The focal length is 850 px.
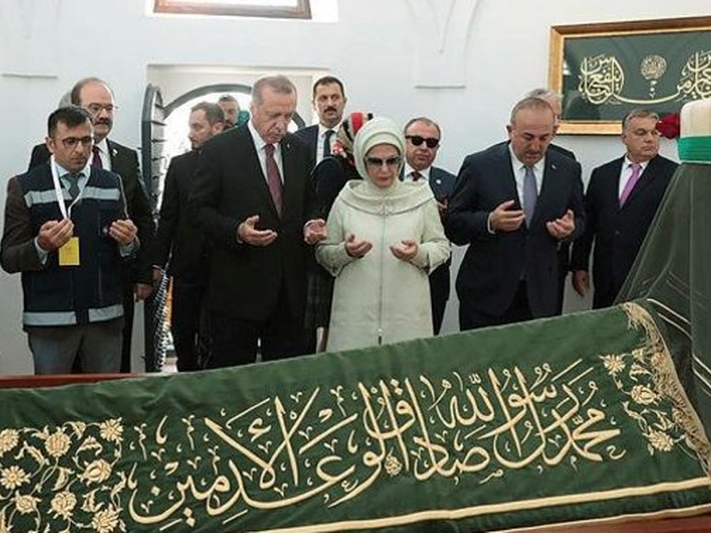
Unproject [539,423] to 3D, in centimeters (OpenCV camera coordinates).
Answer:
(39, 33, 184)

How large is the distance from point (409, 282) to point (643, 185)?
5.39ft

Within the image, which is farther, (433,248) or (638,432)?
(433,248)

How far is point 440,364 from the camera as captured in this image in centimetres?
195

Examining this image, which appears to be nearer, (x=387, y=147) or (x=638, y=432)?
(x=638, y=432)

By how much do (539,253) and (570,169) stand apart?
0.41 m

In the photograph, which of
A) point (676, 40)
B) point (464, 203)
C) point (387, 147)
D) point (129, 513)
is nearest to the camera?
point (129, 513)

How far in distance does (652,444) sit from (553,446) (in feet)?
0.64

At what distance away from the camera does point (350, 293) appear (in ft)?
10.2

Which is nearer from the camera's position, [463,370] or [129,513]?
[129,513]

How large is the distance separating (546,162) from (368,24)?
6.90ft

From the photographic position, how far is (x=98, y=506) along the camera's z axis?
5.26 feet

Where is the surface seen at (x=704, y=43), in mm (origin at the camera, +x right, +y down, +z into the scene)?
(1923, -1239, 4893)

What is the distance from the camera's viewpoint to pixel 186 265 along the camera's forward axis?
3906 millimetres

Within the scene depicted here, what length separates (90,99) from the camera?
3648 mm

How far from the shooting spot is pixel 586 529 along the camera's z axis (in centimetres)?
151

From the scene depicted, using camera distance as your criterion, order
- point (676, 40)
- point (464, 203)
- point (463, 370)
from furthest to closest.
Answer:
point (676, 40) → point (464, 203) → point (463, 370)

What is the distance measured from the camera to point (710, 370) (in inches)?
70.2

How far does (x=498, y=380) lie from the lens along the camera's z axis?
192 cm

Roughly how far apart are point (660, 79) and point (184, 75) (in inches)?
114

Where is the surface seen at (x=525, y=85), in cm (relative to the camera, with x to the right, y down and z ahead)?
(103, -110, 527)

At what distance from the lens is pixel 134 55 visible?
4898 millimetres

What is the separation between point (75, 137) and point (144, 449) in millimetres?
1709
